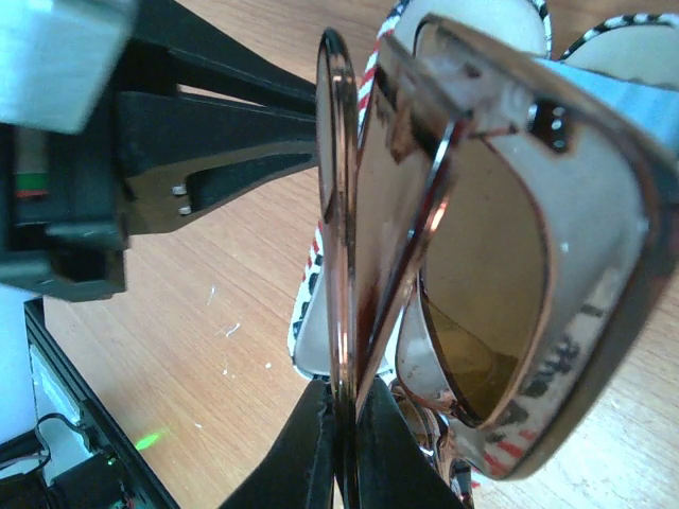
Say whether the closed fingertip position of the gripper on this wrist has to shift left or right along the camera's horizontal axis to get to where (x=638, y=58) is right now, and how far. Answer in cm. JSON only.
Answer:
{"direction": "right", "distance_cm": 7.9}

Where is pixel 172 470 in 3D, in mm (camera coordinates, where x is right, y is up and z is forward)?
(-165, -216, 408)

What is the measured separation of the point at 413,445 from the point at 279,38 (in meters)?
0.203

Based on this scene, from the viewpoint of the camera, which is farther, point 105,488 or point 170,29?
point 105,488

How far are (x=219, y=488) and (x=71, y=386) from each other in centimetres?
32.6

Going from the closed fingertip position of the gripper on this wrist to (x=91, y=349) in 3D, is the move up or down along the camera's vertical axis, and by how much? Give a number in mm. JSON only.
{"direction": "down", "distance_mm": 80}

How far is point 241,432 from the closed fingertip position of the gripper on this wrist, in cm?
25.0

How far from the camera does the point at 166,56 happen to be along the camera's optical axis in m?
0.112

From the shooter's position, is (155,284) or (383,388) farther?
(155,284)

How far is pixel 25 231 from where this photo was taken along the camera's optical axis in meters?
0.091

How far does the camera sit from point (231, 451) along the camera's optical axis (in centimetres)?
32.6

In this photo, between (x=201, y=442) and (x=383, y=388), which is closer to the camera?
(x=383, y=388)

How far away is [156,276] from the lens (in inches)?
13.44

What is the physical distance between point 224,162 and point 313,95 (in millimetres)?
41

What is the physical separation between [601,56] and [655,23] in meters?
0.013

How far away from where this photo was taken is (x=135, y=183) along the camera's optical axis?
0.105 meters

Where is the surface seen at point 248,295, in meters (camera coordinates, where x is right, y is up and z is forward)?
(-0.058, -0.028, 0.268)

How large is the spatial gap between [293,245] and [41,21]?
17.4 cm

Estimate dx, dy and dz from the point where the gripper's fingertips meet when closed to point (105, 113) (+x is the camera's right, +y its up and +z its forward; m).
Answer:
(-0.057, 0.066, 0.002)

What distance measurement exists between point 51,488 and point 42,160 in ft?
1.602

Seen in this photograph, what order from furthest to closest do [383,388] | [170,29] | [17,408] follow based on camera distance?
[17,408]
[170,29]
[383,388]

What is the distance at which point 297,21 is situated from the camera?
0.198 meters

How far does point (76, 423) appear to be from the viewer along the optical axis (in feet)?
1.747

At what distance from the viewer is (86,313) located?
1.518ft

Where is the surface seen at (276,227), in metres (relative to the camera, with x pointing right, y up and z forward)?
(-0.036, 0.014, 0.239)

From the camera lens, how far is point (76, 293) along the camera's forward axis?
0.117 meters

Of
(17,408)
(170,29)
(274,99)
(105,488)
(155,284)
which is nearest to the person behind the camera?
(170,29)
